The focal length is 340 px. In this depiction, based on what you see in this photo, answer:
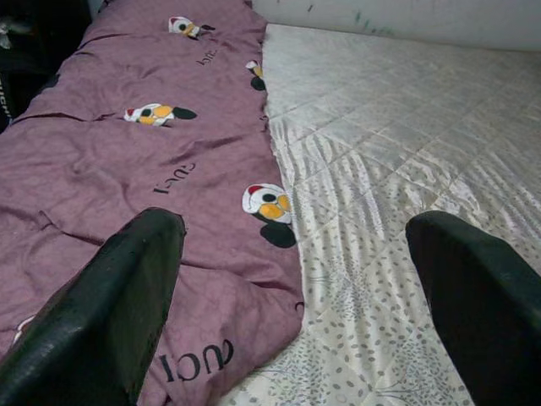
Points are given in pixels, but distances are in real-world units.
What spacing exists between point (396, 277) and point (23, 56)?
1.155 meters

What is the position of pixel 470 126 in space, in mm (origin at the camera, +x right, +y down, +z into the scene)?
(503, -188, 871)

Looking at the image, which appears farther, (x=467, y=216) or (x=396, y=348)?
(x=467, y=216)

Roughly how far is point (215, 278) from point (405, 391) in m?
0.246

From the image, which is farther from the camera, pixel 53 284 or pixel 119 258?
pixel 53 284

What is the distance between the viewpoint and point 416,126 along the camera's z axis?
836 mm

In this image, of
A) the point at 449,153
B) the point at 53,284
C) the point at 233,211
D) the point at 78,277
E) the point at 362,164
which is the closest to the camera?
the point at 78,277

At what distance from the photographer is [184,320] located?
0.342 m

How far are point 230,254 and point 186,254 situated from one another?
0.057 m

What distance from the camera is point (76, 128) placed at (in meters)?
0.642

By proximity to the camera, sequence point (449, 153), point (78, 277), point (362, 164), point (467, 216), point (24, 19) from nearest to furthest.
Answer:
point (78, 277) → point (467, 216) → point (362, 164) → point (449, 153) → point (24, 19)

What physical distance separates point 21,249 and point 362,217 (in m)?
0.491

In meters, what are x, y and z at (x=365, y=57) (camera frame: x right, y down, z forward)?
(0.311, -0.473, 1.140)

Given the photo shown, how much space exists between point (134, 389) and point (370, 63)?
47.24 inches

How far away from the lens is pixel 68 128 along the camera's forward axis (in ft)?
2.088

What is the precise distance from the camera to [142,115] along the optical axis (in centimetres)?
68.9

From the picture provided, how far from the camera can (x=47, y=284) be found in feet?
1.315

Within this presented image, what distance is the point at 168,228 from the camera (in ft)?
0.282

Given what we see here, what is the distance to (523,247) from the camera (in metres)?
0.571

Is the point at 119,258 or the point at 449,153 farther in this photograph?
the point at 449,153

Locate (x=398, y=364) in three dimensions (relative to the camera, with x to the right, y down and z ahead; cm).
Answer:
(14.9, 19.3, 40.5)

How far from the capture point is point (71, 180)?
20.82 inches

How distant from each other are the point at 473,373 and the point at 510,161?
2.806 feet
